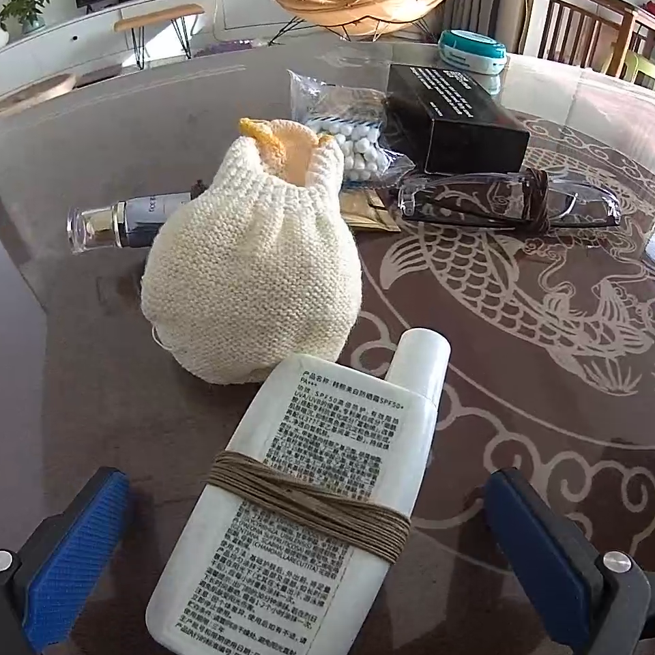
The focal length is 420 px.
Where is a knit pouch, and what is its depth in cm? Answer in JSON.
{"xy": [252, 280], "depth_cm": 10.8}
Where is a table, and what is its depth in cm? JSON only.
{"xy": [98, 369], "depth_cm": 13.8}
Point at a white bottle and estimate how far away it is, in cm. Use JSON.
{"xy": [293, 531], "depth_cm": 8.9}
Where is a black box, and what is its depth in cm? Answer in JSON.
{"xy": [456, 117], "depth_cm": 18.0}
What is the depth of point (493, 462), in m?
0.118
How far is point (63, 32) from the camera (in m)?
1.640
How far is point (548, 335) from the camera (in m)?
0.145
